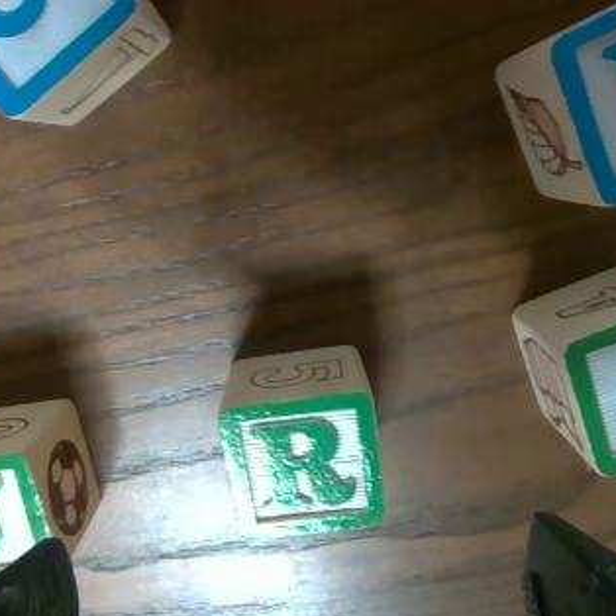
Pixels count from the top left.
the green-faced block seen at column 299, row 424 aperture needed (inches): 1.2
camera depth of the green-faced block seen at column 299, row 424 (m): 0.123
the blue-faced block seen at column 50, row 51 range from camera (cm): 10.4
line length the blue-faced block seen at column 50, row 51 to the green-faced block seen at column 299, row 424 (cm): 7.8
